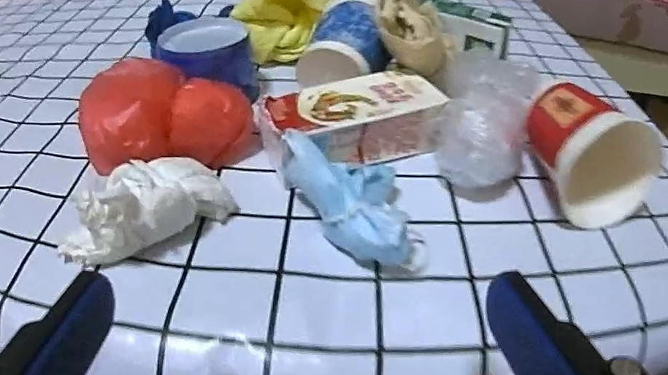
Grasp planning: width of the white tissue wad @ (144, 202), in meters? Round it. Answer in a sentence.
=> The estimated width of the white tissue wad @ (144, 202) is 0.04 meters.
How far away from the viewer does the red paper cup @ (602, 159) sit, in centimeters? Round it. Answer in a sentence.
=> The z-distance from the camera to the red paper cup @ (602, 159) is 20 centimeters.
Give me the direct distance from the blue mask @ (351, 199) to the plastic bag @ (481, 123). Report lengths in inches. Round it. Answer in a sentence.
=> The blue mask @ (351, 199) and the plastic bag @ (481, 123) are 3 inches apart.
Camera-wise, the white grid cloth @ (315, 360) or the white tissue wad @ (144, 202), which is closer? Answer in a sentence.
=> Comparing the white grid cloth @ (315, 360) and the white tissue wad @ (144, 202), the smaller distance from the camera belongs to the white grid cloth.
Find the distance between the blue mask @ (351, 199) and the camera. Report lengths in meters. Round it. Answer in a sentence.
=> From the viewpoint of this photo, the blue mask @ (351, 199) is 0.20 meters away.
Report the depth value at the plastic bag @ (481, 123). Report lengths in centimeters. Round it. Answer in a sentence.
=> The distance between the lens and the plastic bag @ (481, 123) is 23 centimeters.
